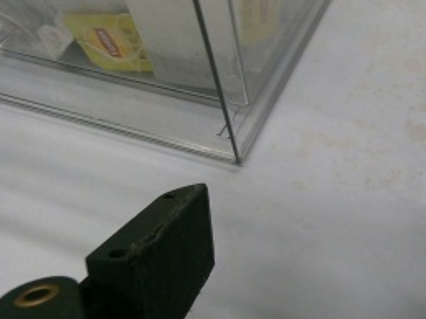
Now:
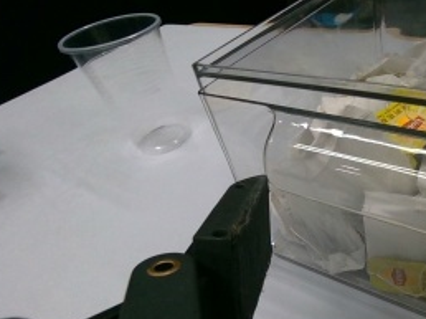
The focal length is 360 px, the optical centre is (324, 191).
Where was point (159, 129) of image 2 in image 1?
out of view
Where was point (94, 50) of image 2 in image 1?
out of view
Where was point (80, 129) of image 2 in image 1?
out of view
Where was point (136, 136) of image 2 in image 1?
out of view
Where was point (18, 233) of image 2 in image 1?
out of view
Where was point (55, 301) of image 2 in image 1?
out of view
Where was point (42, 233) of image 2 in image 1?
out of view
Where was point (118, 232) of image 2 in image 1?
out of view
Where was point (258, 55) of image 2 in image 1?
out of view
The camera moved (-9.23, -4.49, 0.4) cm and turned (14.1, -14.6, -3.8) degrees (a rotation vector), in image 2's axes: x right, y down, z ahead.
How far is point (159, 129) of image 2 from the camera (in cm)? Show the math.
In image 1: out of view, so can't triangulate
Depth ~ 29.0 cm
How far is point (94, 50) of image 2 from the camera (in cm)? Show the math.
In image 1: out of view, so can't triangulate
Depth ~ 23.8 cm
